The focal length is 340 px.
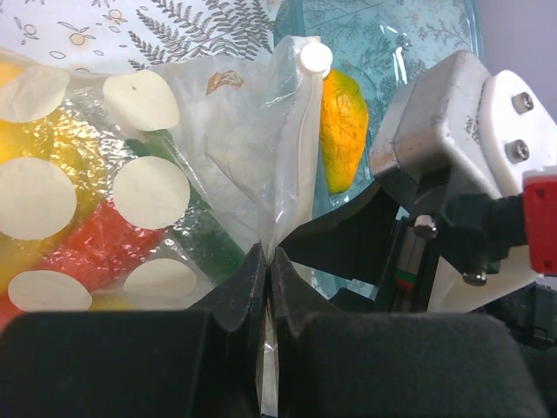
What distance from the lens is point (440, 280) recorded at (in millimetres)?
131

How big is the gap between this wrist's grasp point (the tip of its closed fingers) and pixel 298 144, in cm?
5.1

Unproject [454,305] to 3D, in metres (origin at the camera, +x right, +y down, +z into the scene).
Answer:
(0.072, 0.036, 0.133)

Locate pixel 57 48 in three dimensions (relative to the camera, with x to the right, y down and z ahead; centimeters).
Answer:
(-14.3, -10.9, 22.5)

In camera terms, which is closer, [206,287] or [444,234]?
[444,234]

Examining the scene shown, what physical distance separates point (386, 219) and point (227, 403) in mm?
136

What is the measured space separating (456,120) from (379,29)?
1.200ft

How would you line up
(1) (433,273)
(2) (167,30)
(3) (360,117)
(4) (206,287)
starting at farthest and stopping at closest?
(3) (360,117)
(2) (167,30)
(4) (206,287)
(1) (433,273)

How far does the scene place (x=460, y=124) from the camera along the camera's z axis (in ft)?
0.282

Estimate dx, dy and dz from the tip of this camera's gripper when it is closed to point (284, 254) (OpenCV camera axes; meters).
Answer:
(0.006, -0.002, -0.021)

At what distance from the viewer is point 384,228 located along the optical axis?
170 millimetres

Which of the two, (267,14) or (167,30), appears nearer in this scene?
(167,30)

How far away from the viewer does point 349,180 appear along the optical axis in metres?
0.308

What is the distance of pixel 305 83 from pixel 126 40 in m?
0.166

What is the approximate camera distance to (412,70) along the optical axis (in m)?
0.424

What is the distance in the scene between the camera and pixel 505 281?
11.6 cm

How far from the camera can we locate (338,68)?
0.359m

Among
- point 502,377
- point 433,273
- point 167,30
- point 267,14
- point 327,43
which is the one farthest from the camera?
point 327,43

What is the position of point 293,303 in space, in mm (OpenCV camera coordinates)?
(5, 22, 84)

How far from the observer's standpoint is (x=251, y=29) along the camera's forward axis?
0.303 meters

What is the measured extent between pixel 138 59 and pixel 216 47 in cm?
6.6

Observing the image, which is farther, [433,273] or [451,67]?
[433,273]

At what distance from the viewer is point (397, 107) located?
107 millimetres

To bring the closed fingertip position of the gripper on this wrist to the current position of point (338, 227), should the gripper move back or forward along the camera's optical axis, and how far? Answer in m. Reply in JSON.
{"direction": "forward", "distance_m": 0.025}

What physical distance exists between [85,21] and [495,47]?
58.8 cm

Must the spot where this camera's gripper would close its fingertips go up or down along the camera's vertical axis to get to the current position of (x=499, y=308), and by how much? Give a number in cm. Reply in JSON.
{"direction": "down", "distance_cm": 2.1}

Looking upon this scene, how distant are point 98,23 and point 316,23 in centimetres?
20.4
